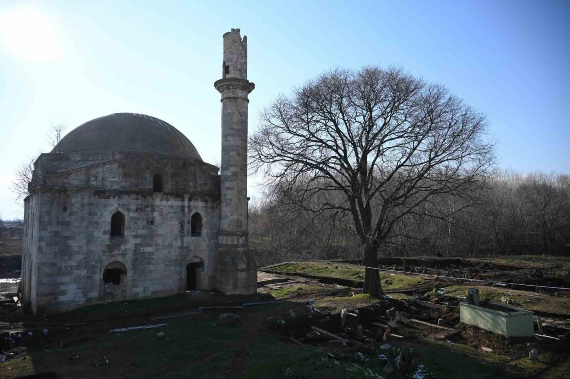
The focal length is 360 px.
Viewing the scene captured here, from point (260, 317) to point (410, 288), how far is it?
33.8 feet

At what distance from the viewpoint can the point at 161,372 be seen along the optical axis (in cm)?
896

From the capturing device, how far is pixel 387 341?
39.2 feet

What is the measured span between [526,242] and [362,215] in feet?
113

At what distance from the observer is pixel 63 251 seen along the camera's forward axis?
14.8 meters

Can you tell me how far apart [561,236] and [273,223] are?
40.4 m

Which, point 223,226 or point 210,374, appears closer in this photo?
point 210,374

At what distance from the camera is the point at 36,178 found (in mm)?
17281

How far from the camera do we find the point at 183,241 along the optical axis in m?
18.0

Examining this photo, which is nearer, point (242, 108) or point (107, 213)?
point (107, 213)

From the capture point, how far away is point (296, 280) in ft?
78.7

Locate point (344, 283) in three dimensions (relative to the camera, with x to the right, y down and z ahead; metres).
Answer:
(3.84, 6.10, 23.47)

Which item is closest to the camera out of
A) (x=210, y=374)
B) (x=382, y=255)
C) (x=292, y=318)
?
(x=210, y=374)

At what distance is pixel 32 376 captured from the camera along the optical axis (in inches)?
345

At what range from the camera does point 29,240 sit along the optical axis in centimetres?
1694

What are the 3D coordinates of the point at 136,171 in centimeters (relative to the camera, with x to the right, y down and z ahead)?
(-700, -87, 1700)

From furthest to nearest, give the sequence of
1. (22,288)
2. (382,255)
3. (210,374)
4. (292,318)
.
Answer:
(382,255)
(22,288)
(292,318)
(210,374)

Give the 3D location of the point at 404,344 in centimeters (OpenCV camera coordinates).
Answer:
(376, 490, 1139)

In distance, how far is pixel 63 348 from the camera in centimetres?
1109

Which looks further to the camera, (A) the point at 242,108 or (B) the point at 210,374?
(A) the point at 242,108

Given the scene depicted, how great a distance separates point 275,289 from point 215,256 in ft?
13.3

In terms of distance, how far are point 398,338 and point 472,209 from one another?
28.0ft

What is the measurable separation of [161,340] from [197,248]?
289 inches
